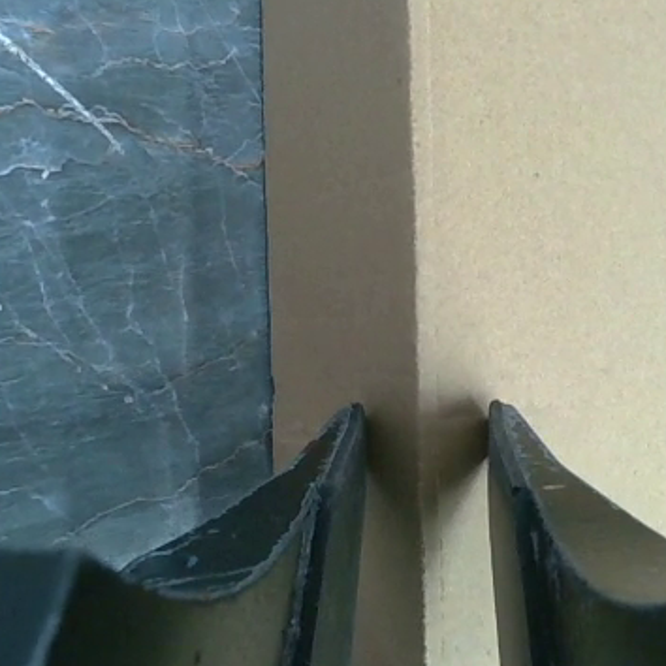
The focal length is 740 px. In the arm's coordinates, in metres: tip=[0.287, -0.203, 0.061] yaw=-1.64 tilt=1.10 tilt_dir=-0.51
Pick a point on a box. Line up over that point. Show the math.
Box: at (587, 177)
Spot straight below the gripper: (425, 423)
Offset right in the image ≈ 0.038 m
Offset up in the image ≈ 0.054 m
Image right, in the arm's axes = (cos(yaw), sin(yaw)) = (cos(-1.64), sin(-1.64)) = (-0.069, -0.998)
Image up, in the arm's axes = (-sin(yaw), cos(yaw)) = (0.998, -0.069)
Move = offset right × image right + offset up × image up = 0.038 × (-0.069, -0.998) + 0.054 × (0.998, -0.069) = (0.051, -0.042) m
New position = tip + move = (0.287, -0.203) + (0.051, -0.042) = (0.338, -0.245) m
Length of the move = √(0.051² + (-0.042)²) = 0.066 m
Lined up before moving (within 0.02 m)? 0.066 ≥ 0.02, so no
